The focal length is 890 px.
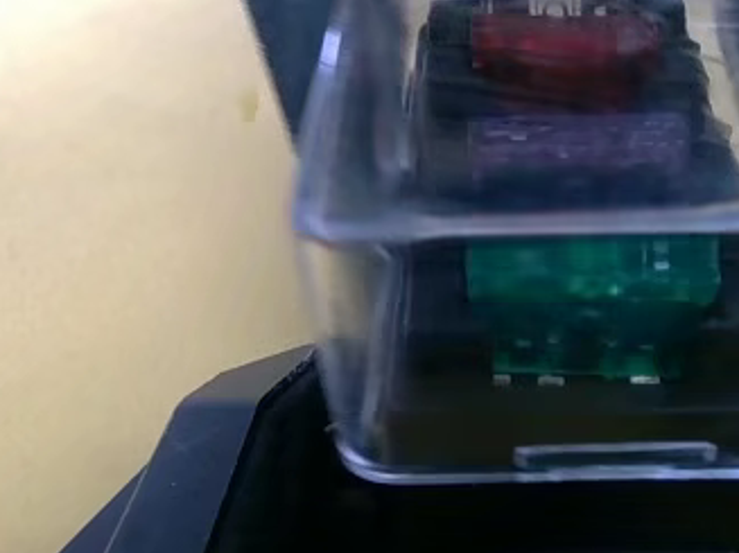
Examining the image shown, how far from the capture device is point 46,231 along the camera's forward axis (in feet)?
0.508

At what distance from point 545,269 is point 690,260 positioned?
0.010m

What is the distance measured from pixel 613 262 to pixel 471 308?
0.011 meters

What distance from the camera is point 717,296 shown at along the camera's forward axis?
0.207 ft

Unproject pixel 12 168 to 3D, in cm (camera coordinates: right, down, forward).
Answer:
(-6.6, -2.0, 17.3)

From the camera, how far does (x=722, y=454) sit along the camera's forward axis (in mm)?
67

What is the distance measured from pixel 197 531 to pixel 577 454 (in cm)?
2.9

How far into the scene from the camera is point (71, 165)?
6.68 inches

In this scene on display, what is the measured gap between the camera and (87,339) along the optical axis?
0.432 feet

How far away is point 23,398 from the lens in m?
0.125

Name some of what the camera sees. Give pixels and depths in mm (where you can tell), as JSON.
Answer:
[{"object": "fuse box", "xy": [572, 407], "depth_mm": 68}, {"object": "clear cover", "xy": [622, 145]}]

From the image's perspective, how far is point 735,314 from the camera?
6.3cm

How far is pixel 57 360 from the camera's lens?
0.130 meters

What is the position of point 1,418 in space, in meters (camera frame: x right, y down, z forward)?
(-0.048, 0.019, 0.123)

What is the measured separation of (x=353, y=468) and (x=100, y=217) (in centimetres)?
9.7
